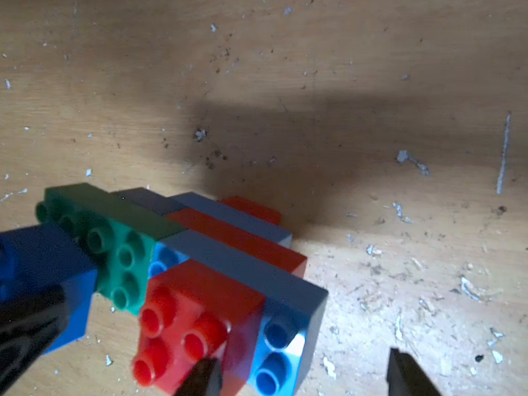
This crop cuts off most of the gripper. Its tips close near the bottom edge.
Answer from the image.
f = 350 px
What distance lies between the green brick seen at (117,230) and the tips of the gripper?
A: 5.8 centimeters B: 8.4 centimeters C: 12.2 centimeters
B

